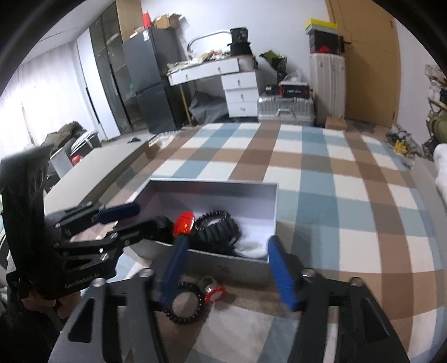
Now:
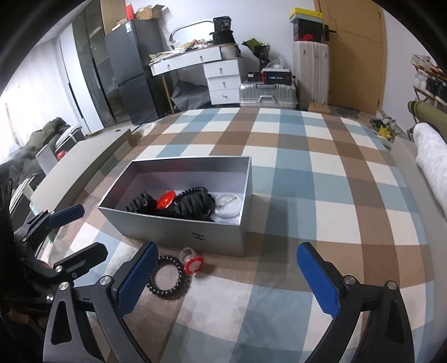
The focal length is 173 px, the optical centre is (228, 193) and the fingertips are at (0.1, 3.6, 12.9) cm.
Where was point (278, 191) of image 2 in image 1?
[302, 218]
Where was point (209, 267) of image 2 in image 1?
[230, 296]
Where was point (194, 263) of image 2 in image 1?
[215, 293]
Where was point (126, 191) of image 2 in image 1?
[144, 210]
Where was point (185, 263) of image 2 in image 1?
[206, 293]
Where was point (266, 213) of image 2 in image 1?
[291, 241]
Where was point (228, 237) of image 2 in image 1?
[254, 271]
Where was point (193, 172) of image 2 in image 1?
[216, 196]
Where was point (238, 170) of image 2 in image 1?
[265, 197]
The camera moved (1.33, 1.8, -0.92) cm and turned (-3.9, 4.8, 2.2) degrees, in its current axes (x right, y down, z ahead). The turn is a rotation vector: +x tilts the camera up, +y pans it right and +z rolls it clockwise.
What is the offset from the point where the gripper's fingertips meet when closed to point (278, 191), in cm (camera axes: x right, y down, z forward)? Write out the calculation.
Match in image 1: (302, 218)
Lens distortion: too large to triangulate
Depth ≈ 23.7 cm
Right of the camera ≈ 7.1 cm
Down from the camera ≈ -0.3 cm
Offset = (right, down, depth) - fingertips = (7.1, -0.3, 23.7) - (0.1, 3.6, 12.9) = (7.0, -3.9, 10.8) cm
Between the fingers? no
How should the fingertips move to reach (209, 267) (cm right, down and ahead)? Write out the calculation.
Match in image 1: (230, 296)
Lens distortion: too large to triangulate
Depth ≈ 17.5 cm
Right of the camera ≈ -2.1 cm
Down from the camera ≈ 8.0 cm
Offset = (right, down, depth) - fingertips = (-2.1, 8.0, 17.5) - (0.1, 3.6, 12.9) = (-2.2, 4.4, 4.6) cm
Between the fingers? no
